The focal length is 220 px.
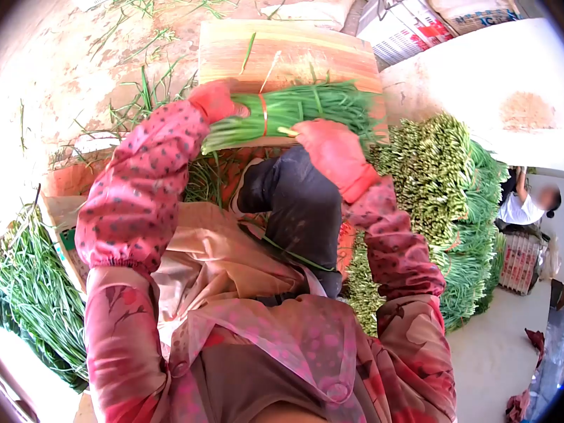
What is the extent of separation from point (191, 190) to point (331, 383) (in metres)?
0.693

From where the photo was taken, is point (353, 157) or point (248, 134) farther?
point (248, 134)

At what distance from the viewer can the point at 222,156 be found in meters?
0.717

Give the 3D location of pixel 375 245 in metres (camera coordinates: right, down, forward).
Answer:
(0.146, 0.053, 0.311)

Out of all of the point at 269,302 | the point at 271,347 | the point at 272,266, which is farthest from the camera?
the point at 272,266

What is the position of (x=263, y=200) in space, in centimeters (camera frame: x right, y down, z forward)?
(-4.3, -2.6, 51.8)

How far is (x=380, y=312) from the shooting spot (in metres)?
0.302

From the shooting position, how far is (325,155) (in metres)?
0.292

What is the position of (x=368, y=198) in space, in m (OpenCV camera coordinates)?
(0.116, -0.017, 0.276)

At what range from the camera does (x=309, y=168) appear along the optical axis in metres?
0.390

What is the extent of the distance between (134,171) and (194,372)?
0.779 ft

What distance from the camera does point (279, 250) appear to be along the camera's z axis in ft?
1.500

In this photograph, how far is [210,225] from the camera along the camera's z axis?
483 mm

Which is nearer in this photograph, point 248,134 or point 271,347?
point 271,347

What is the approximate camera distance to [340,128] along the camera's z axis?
0.994 ft

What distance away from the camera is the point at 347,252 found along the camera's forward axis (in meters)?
0.935

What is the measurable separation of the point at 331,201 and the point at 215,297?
0.271 meters

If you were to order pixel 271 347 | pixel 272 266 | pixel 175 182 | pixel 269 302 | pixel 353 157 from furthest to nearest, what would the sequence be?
pixel 272 266
pixel 269 302
pixel 353 157
pixel 175 182
pixel 271 347

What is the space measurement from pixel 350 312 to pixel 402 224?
0.150 meters

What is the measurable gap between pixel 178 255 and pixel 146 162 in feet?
0.658

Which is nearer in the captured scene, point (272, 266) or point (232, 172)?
point (272, 266)

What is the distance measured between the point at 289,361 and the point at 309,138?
0.287 meters

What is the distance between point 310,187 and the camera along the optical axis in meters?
0.394
